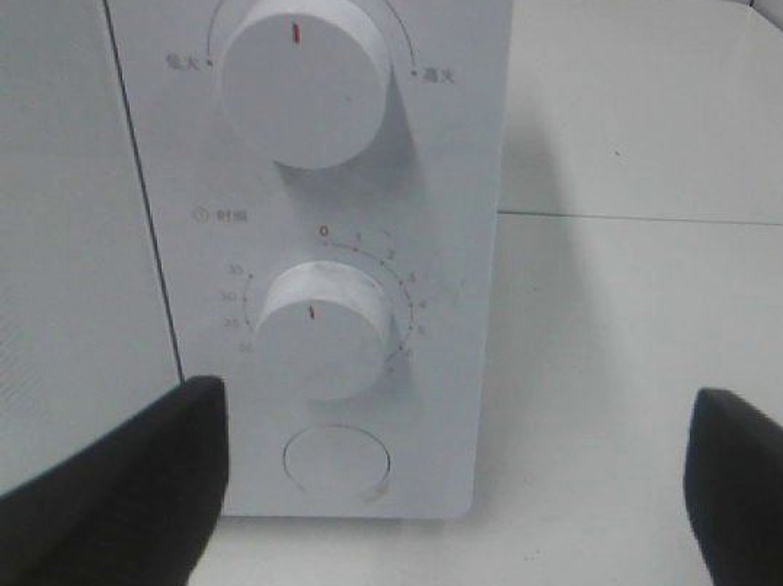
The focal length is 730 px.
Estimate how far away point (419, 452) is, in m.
0.237
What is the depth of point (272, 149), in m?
0.162
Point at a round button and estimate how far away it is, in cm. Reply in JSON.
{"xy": [336, 464], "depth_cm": 23.7}
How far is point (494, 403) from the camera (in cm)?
32.4
